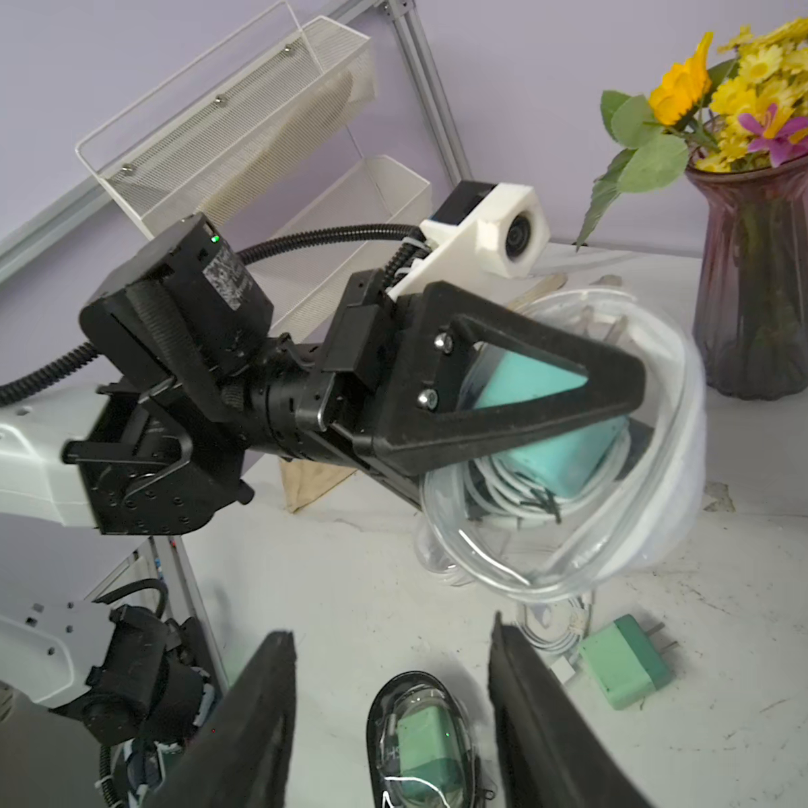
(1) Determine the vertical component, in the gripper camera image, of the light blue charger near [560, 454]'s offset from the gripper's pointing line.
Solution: 0.3 inches up
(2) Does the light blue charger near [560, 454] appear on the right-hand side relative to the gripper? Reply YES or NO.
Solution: YES
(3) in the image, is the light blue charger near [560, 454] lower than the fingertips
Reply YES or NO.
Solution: NO
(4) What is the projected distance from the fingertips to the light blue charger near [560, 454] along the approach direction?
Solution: 2.3 inches
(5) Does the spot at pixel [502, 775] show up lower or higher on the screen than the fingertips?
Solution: lower
